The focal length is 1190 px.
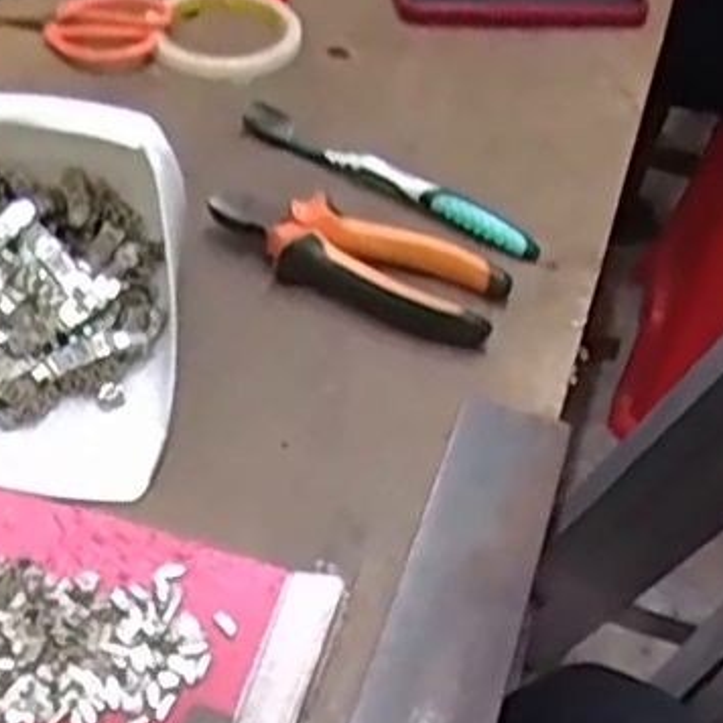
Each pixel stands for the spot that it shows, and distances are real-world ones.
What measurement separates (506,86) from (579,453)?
851 millimetres

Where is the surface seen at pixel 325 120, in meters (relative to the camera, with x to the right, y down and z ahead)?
(-0.020, -0.137, 0.680)

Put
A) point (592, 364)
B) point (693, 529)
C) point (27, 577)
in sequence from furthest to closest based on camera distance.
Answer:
1. point (592, 364)
2. point (693, 529)
3. point (27, 577)

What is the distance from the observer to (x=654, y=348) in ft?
5.43

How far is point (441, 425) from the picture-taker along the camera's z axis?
0.53m

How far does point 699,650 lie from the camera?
2.164 ft

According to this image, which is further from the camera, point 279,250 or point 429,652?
point 279,250

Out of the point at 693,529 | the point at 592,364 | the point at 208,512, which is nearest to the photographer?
the point at 208,512

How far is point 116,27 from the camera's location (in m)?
0.73

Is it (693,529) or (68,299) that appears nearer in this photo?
(68,299)

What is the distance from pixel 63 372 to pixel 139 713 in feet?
0.54

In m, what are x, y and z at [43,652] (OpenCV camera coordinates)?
(-0.112, 0.103, 0.411)

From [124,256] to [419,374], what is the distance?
0.15 m

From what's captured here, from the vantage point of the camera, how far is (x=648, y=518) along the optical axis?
1.00m

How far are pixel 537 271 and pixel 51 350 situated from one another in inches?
9.78

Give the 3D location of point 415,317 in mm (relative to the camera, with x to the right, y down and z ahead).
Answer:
(25, -21, 568)

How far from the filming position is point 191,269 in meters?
0.58

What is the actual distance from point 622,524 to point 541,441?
1.763 feet

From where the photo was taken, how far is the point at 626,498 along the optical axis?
3.263 feet

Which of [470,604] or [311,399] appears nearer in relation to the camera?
[470,604]

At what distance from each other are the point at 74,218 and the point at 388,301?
154mm

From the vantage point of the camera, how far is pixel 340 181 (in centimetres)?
66.6

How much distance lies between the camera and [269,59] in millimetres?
710
